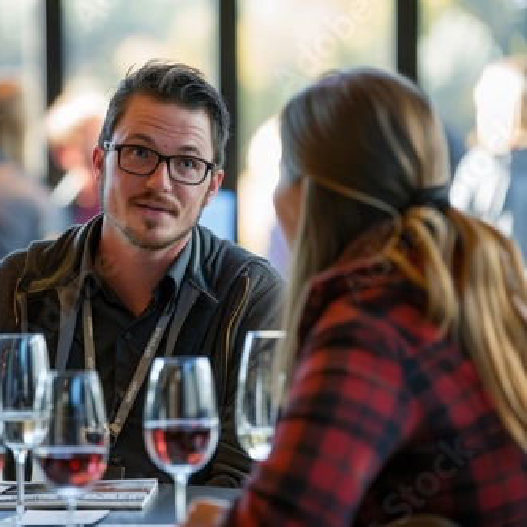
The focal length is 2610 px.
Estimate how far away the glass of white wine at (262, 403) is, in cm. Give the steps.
Edge pixels: (264, 330), (255, 461)
Actual size: about 18.3 cm
Size in the image = sqrt((264 - 255)^2 + (461 - 330)^2) = 131 px
Depth = focal length * actual size / size in the image = 2610 * 18.3 / 131 = 364.6 cm
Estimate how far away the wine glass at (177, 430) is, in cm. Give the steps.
Edge pixels: (181, 356), (181, 524)
Actual size: about 22.1 cm
Size in the image = 524 - 356 = 168 px
Depth = focal length * actual size / size in the image = 2610 * 22.1 / 168 = 343.3 cm
